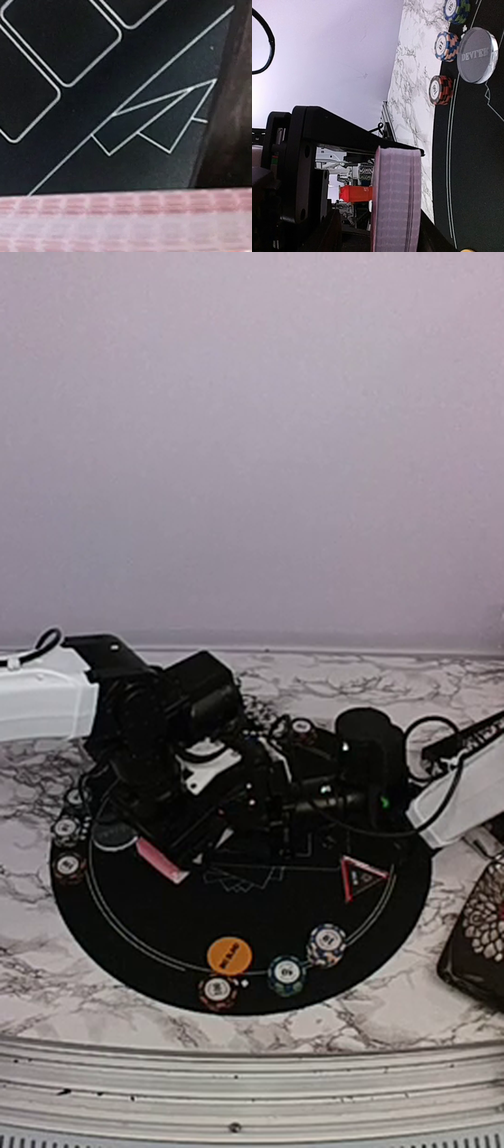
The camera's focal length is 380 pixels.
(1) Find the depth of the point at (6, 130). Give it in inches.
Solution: around 6.4 inches
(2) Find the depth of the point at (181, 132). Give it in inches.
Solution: around 6.3 inches
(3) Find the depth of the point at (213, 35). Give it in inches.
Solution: around 5.9 inches
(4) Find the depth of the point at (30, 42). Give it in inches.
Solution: around 6.1 inches
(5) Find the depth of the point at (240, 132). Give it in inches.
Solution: around 2.3 inches
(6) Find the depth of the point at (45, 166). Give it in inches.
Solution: around 6.5 inches
